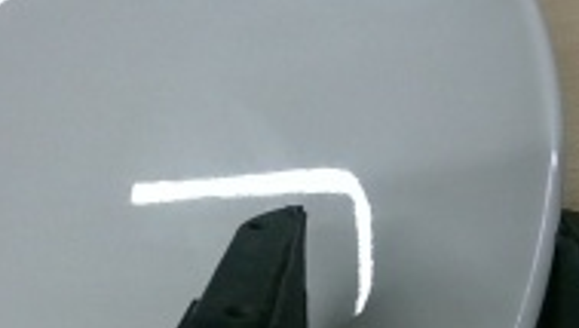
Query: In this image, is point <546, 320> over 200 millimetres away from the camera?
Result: No
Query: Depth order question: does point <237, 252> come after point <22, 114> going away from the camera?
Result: No
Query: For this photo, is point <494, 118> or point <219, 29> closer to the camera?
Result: point <494, 118>
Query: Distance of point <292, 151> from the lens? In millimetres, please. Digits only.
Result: 130
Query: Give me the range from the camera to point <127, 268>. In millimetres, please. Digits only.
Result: 142
